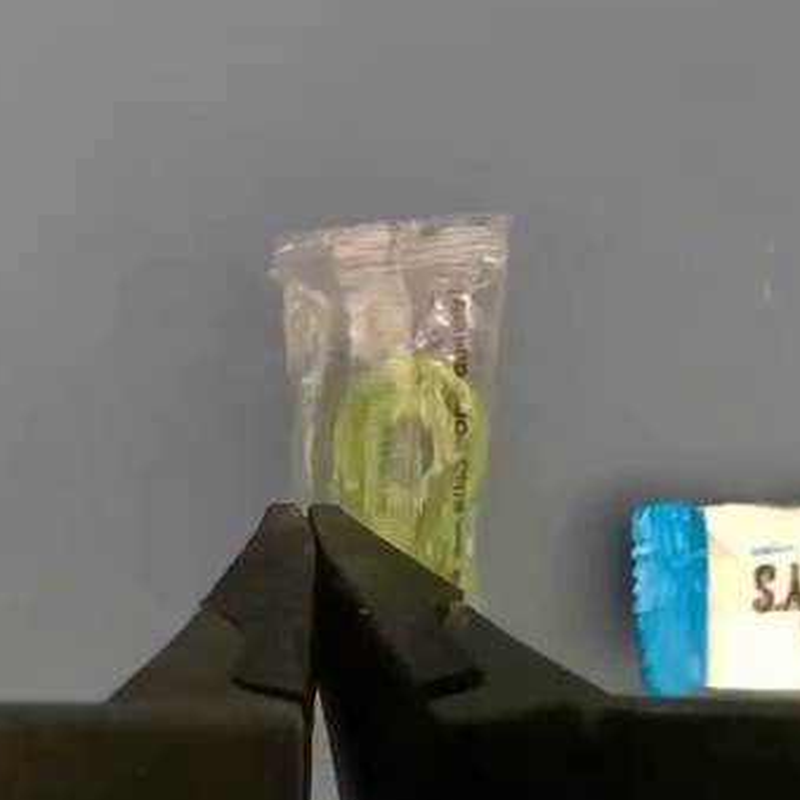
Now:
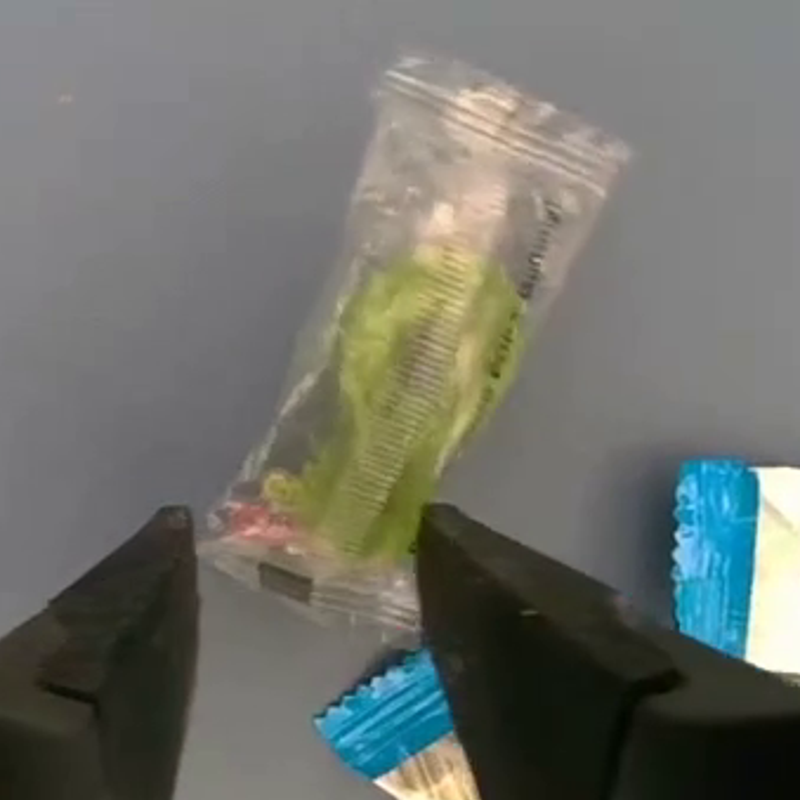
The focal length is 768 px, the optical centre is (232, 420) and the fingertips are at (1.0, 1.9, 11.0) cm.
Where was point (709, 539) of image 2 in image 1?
[665, 574]
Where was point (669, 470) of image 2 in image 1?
[626, 514]
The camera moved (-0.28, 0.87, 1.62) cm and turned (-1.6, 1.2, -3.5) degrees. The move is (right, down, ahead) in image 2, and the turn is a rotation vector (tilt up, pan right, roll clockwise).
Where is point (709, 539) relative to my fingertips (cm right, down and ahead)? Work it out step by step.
Same point in image 1: (665, 574)
Lens distortion: small
Corrected for the turn = (665, 574) rotated by (1.6, -1.2, 3.5) degrees = (632, 575)
Disparity in x = 632 - 709 = -77 px
Pixels from centre = 632 - 232 = 400 px
Depth = (focal length · move right - pixels from centre · move ahead) / disparity = (768 · (-0.28) - 400 · 1.62) / (-77) = (-215.04 - 648) / (-77) = -863.04 / (-77) = 11.2 cm
Right of the camera = (x - centre x) · depth / focal length = (709 - 232) · 11.2 / 768 = 7.0 cm
Down from the camera = (y - centre y) · depth / focal length = (539 - 420) · 11.2 / 768 = 1.7 cm
Offset = (right, down, depth) - fingertips = (7.0, 1.7, 11.2) - (1.0, 1.9, 11.0) = (6.0, -0.2, 0.2) cm
Is that point where the fingertips would close? no
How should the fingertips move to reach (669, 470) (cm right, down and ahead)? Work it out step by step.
Same point in image 1: (626, 514)
Lens distortion: small
Corrected for the turn = (626, 514) rotated by (1.6, -1.2, 3.5) degrees = (599, 514)
Disparity in x = 599 - 669 = -70 px
Pixels from centre = 599 - 232 = 367 px
Depth = (focal length · move right - pixels from centre · move ahead) / disparity = (768 · (-0.28) - 367 · 1.62) / (-70) = (-215.04 - 594.54) / (-70) = -809.58 / (-70) = 11.6 cm
Right of the camera = (x - centre x) · depth / focal length = (669 - 232) · 11.6 / 768 = 6.6 cm
Down from the camera = (y - centre y) · depth / focal length = (470 - 420) · 11.6 / 768 = 0.8 cm
Offset = (right, down, depth) - fingertips = (6.6, 0.8, 11.6) - (1.0, 1.9, 11.0) = (5.6, -1.1, 0.6) cm
Is that point where the fingertips would close? no
